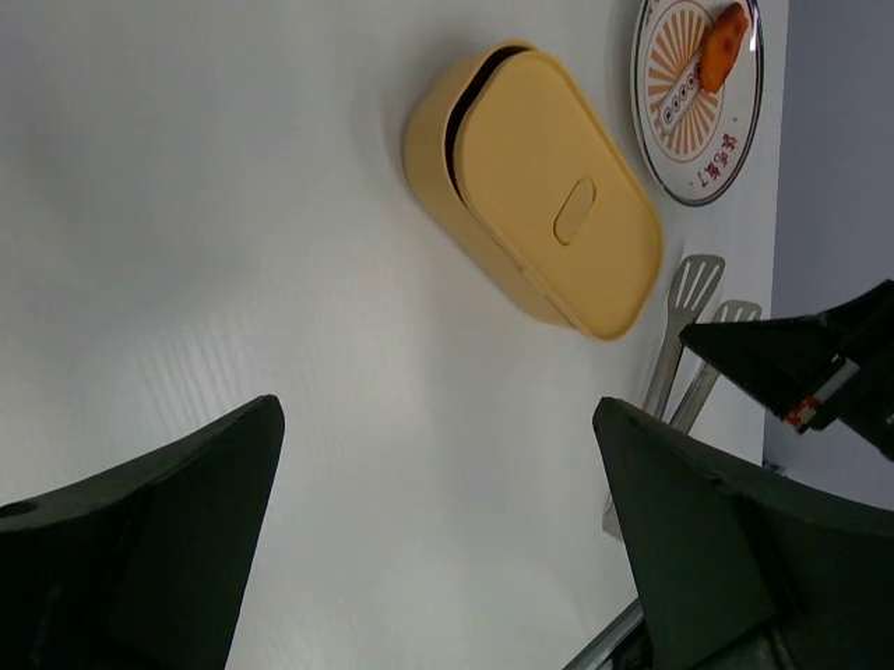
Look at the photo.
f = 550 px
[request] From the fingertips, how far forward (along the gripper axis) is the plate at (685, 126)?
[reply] 35.7cm
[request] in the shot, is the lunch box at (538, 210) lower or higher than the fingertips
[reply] Higher
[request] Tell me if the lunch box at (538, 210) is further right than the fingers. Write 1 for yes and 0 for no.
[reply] 1
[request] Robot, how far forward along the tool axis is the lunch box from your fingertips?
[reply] 17.5cm
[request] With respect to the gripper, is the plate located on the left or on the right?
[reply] Right
